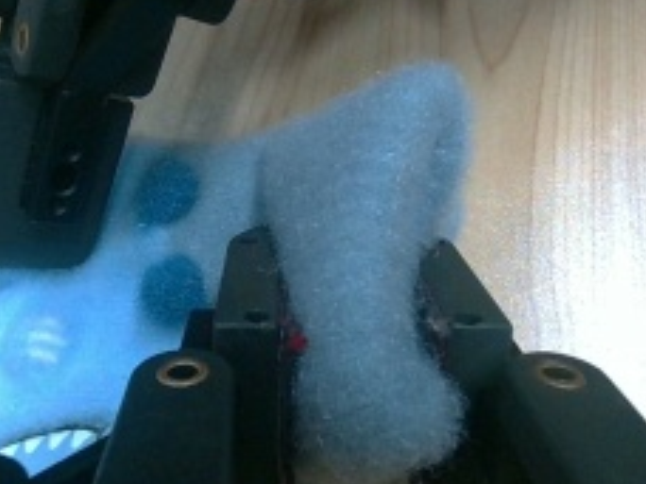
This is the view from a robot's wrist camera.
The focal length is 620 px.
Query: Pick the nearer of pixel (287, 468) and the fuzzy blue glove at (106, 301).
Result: Pixel (287, 468).
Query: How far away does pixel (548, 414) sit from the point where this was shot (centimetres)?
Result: 6.6 centimetres.
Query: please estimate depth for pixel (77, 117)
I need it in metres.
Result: 0.098 metres.
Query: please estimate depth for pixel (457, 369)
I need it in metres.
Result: 0.077 metres.
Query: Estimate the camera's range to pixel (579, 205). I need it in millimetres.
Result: 137 millimetres.
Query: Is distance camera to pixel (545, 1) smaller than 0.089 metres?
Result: No.
